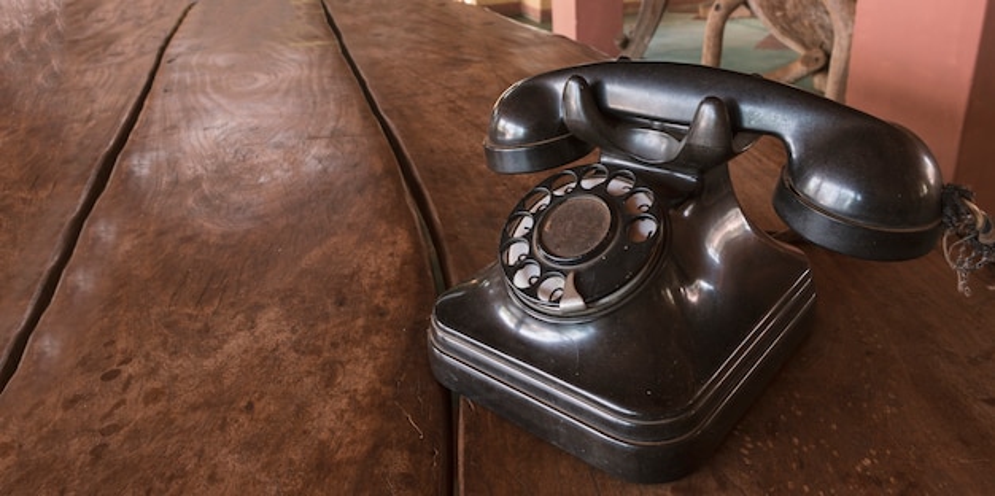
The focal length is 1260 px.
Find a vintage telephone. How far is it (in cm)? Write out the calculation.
Pixel: (663, 256)
Edges: (453, 390), (873, 118)
Span in pixels = √((873 - 453)² + (390 - 118)²) = 500 px
Real span ≈ 24.4 cm
Depth = focal length · real span / span in pixels = 1260 · 24.4 / 500 = 61.5 cm
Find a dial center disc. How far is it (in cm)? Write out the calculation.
Pixel: (576, 226)
Edges: (542, 247), (607, 207)
Span in pixels = √((607 - 542)² + (247 - 207)²) = 76 px
Real span ≈ 3.8 cm
Depth = focal length · real span / span in pixels = 1260 · 3.8 / 76 = 63.0 cm
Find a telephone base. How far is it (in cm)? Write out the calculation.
Pixel: (617, 430)
Edges: (445, 385), (760, 391)
Span in pixels = √((760 - 445)² + (391 - 385)²) = 315 px
Real span ≈ 15.0 cm
Depth = focal length · real span / span in pixels = 1260 · 15.0 / 315 = 60.0 cm
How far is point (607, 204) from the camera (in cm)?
63.3
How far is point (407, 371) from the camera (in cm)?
67.5
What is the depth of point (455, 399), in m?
0.654
